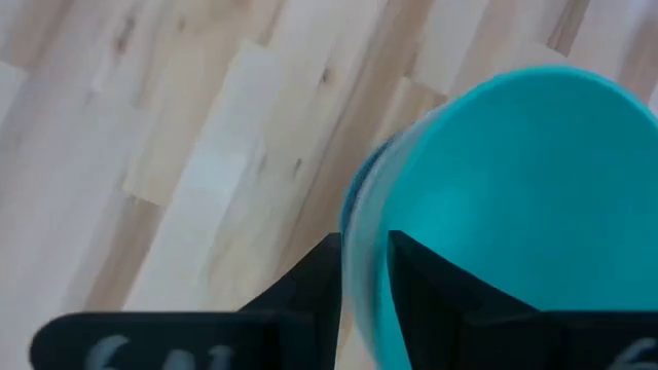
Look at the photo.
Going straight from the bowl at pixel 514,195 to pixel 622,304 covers 71 mm.
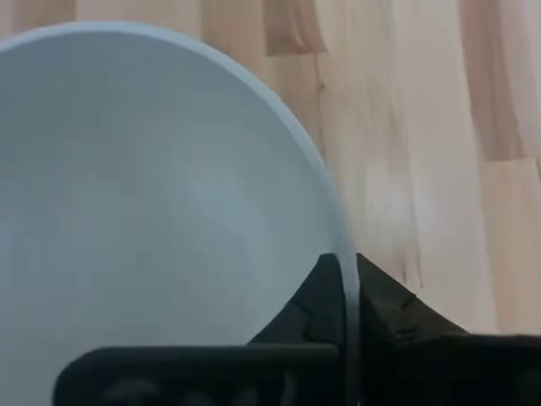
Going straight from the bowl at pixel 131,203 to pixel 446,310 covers 195 mm.
